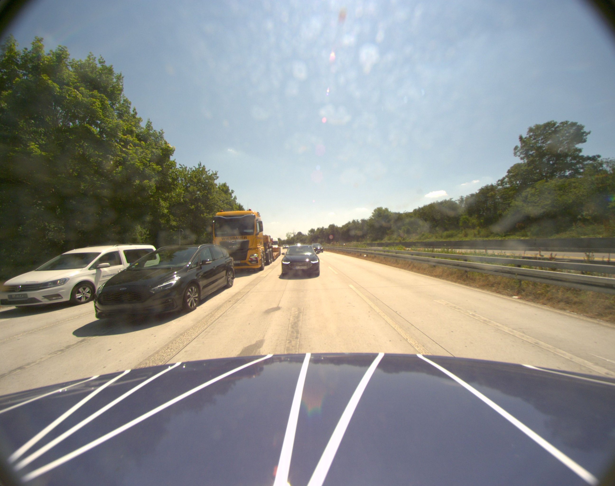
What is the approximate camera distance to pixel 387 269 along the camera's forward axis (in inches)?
491

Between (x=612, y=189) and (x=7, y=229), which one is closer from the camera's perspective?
(x=7, y=229)

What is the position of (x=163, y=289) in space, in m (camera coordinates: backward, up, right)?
(-4.58, -0.94, -3.08)

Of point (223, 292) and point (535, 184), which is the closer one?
point (223, 292)

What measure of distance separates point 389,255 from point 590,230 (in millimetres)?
17247

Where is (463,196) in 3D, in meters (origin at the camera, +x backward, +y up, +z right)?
(-33.17, 7.47, 23.72)

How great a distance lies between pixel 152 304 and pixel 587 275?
8.94 m

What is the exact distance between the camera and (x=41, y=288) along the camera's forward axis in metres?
5.84

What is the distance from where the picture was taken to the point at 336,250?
3371 centimetres

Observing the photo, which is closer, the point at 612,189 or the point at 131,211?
the point at 131,211

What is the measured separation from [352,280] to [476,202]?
3159 cm

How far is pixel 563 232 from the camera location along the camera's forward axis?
62.2 feet

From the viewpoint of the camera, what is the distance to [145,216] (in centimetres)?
1339

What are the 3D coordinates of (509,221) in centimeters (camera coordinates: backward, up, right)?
(-2358, 265, 2192)

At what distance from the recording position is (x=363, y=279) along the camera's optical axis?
952 centimetres

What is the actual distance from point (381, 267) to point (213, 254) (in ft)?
32.2

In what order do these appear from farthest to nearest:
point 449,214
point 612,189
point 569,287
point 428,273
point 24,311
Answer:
point 449,214 > point 612,189 > point 428,273 > point 24,311 > point 569,287

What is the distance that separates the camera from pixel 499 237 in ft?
76.2

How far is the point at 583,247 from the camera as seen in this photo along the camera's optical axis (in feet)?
54.0

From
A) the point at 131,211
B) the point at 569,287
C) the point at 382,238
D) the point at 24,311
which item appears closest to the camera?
the point at 569,287

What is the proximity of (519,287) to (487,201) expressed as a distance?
28300 mm

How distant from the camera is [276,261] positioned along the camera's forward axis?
1965cm

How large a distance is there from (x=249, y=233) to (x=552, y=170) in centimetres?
3420
